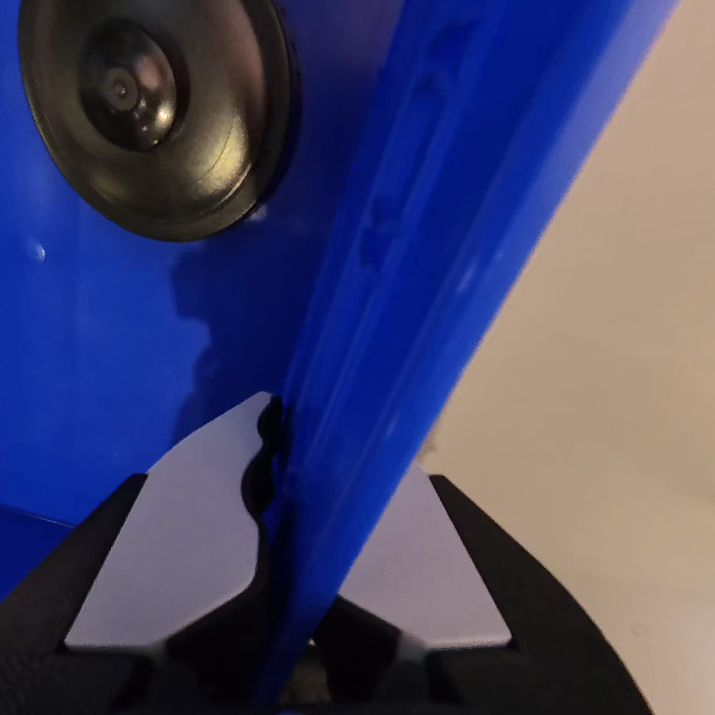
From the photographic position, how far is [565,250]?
14.7 cm

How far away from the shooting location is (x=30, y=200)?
0.133 metres

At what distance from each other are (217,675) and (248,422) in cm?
5.9

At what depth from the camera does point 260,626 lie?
0.226 ft

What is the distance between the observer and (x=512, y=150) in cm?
5.1

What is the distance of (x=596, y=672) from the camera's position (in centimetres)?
6.0

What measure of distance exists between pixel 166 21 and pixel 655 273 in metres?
0.144

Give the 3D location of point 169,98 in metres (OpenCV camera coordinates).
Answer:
(-0.044, -0.057, 0.108)

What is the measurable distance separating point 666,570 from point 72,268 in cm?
26.4

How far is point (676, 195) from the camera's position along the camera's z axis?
0.142 metres

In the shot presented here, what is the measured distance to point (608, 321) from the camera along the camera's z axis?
0.157 m

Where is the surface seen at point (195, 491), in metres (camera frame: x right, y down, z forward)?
(-0.034, 0.028, 0.085)

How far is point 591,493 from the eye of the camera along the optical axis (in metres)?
0.185

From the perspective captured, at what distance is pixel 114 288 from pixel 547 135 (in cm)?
13.7

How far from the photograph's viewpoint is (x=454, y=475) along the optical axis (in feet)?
0.594

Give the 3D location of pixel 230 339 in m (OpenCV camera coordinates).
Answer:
(-0.044, -0.005, 0.151)
